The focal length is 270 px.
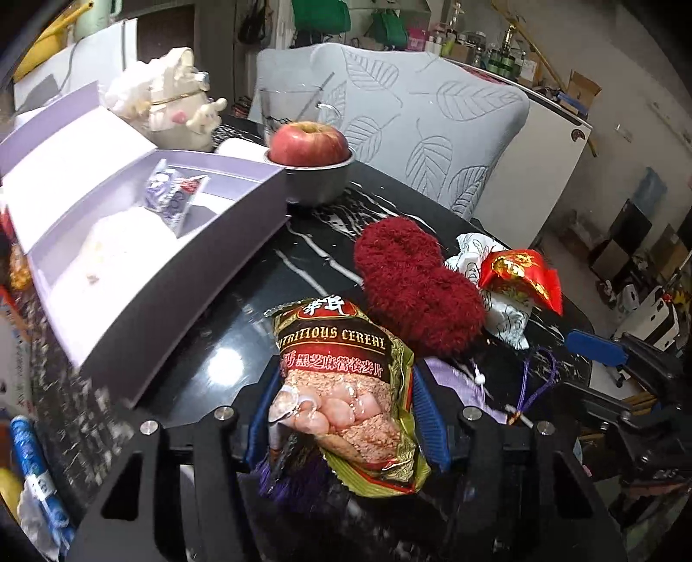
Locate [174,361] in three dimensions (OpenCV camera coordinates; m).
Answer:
(-0.116, 0.047, 0.150)

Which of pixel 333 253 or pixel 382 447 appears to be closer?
pixel 382 447

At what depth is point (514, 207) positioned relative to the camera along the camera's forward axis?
1247 mm

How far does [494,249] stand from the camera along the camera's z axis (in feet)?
0.617

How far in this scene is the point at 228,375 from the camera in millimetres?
152

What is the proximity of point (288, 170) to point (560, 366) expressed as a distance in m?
0.307

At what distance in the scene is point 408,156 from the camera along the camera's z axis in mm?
408

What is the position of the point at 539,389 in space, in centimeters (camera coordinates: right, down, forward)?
(15.7, 7.8, 16.2)

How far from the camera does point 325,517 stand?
0.105 m

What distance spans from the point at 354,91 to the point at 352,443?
0.555m

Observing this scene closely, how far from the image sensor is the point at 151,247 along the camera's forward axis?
208 millimetres

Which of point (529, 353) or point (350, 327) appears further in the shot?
point (529, 353)

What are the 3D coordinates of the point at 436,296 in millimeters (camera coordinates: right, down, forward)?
(54, 2, 151)

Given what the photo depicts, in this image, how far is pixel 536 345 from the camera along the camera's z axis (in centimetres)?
18.9

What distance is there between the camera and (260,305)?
187 millimetres

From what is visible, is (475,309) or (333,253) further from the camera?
(333,253)

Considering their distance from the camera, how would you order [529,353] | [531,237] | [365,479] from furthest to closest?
[531,237]
[529,353]
[365,479]

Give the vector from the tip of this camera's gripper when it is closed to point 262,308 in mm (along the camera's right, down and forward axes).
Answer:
(-60, -23, 56)

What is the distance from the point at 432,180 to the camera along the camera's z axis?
39.9cm

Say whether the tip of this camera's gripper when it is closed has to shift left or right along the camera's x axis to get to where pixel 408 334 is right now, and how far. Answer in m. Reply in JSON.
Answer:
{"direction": "right", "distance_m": 0.038}

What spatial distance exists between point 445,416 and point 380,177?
328mm

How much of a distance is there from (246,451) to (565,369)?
0.849 feet

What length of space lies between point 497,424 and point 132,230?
0.343 metres

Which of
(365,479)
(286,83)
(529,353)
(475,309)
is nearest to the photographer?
(365,479)

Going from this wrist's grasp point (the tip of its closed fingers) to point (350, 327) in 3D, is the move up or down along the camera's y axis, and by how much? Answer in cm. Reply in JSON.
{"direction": "up", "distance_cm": 2.1}

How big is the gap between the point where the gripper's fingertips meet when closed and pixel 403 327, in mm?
44

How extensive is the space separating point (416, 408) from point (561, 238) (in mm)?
2573
